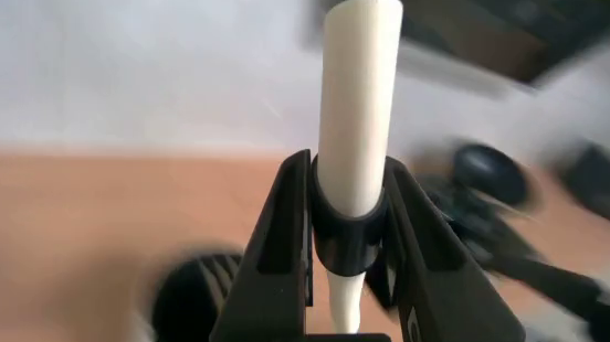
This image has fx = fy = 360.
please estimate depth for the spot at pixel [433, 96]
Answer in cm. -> approximately 109.4 cm
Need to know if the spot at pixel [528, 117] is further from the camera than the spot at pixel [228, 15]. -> yes
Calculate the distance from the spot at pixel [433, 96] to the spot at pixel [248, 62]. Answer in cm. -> approximately 62.9 cm
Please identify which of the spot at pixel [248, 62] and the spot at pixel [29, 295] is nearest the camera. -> the spot at pixel [29, 295]
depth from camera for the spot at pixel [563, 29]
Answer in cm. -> approximately 70.9 cm
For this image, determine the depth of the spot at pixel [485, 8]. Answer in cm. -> approximately 72.9 cm
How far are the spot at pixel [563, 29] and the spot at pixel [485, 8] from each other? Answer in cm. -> approximately 16.1 cm
